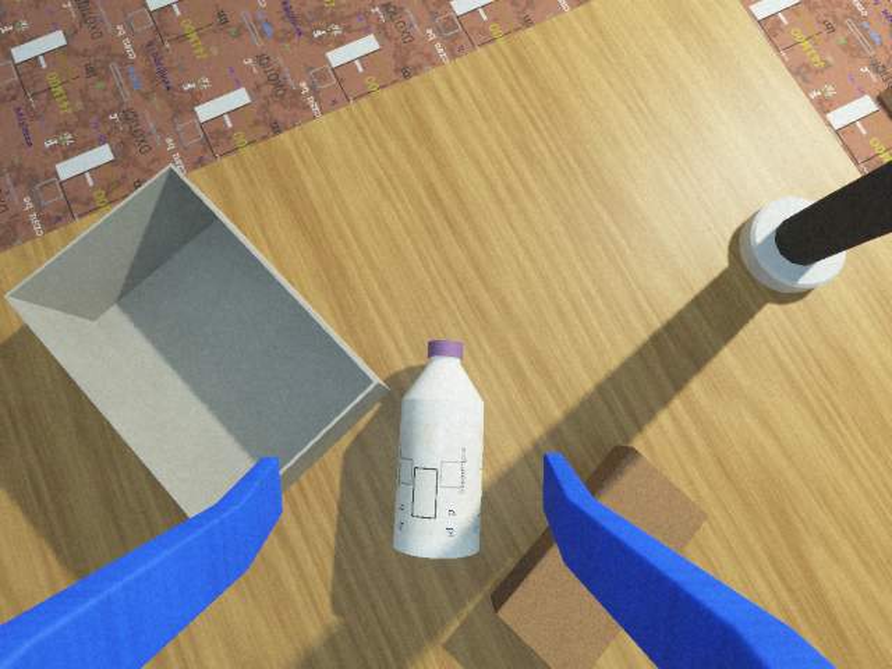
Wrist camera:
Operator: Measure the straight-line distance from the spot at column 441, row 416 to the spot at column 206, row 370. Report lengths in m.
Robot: 0.225
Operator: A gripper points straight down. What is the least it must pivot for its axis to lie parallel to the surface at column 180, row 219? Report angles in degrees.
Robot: 0
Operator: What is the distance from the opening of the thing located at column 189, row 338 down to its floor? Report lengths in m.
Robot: 0.089
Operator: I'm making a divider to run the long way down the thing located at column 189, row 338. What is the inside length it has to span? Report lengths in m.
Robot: 0.232
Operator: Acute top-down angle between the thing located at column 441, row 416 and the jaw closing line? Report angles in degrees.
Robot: 86
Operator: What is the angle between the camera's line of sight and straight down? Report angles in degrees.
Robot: 11
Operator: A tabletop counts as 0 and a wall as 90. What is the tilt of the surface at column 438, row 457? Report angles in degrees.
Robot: 3
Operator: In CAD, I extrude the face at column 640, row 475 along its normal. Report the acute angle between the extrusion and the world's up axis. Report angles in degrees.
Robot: 0
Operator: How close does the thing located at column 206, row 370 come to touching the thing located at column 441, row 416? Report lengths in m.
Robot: 0.016
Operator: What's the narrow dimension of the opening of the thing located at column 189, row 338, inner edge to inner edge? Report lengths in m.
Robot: 0.149
